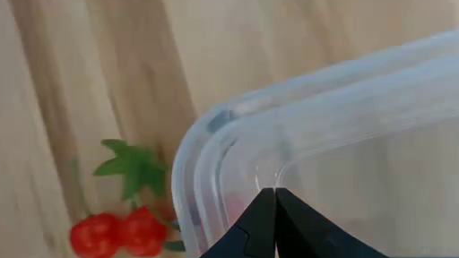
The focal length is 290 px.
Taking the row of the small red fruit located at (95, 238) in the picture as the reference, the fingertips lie above it.
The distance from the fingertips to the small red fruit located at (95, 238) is 9.8 cm.
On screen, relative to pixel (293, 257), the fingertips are higher.
